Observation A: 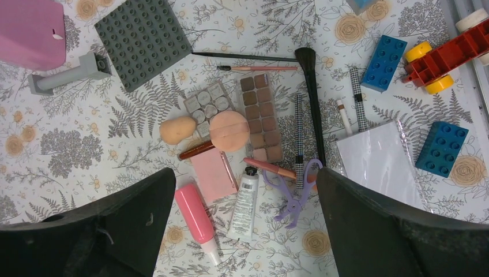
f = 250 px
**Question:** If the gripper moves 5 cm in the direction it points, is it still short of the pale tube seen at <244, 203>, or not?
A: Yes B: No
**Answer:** A

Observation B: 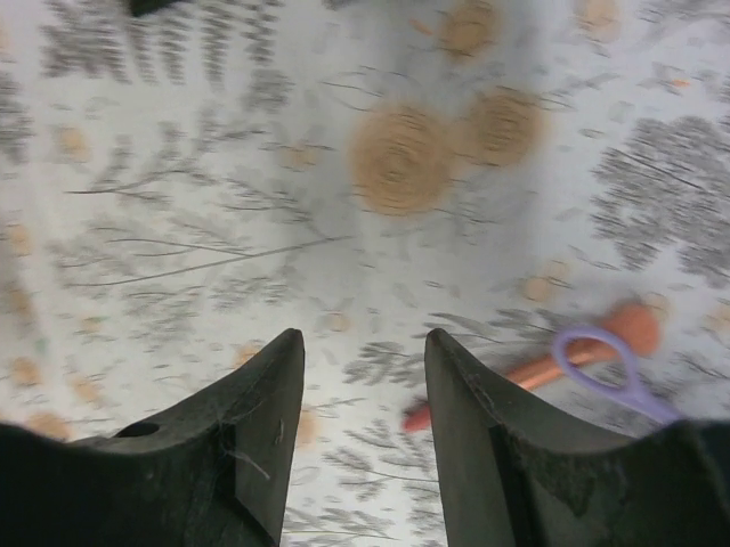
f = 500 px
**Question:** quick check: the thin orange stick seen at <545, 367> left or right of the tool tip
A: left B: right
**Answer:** B

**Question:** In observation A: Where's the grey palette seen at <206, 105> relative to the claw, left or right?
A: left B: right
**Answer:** A

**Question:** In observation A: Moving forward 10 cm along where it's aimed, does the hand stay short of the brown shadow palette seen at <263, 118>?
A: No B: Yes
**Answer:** B

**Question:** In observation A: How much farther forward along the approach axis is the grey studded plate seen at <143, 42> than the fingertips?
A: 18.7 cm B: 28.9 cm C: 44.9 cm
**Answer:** B

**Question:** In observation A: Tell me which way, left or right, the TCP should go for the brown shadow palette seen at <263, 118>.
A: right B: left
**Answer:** A

